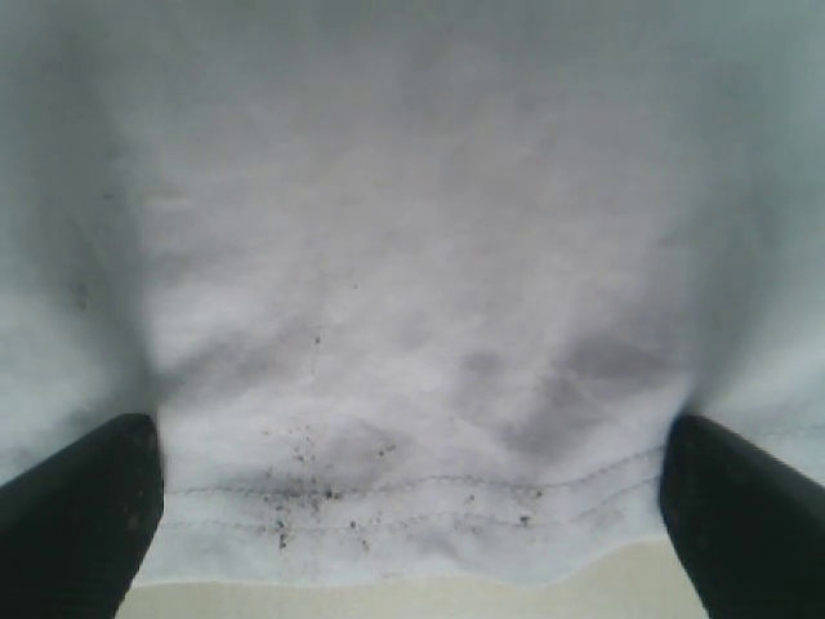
wrist camera: gripper needs up or down to point at the stitched hem at x=427, y=537? -> down
What's the camera's distance to the stitched hem at x=427, y=537? Answer in cm. A rough figure will do. -> 12 cm
